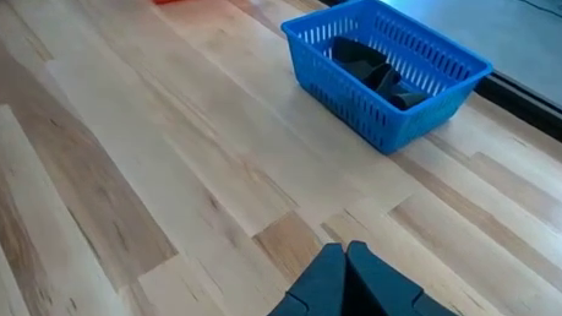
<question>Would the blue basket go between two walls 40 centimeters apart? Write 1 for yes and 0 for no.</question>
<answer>1</answer>
